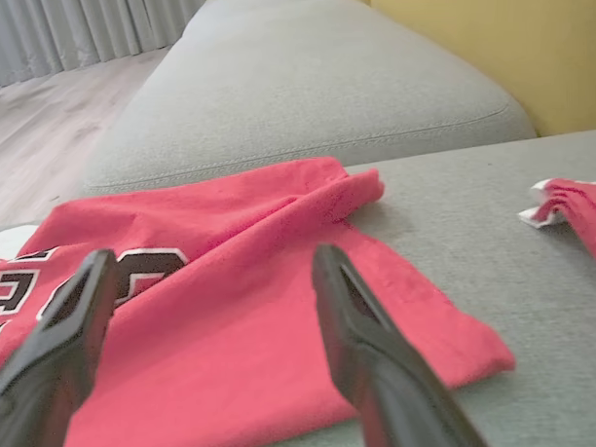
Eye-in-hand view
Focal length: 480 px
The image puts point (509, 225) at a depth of 28.8 centimeters.
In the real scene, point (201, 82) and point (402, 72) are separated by 30.3 centimeters, point to point.
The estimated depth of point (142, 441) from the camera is 17.7 centimeters.
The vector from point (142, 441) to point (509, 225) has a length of 22.1 centimeters.
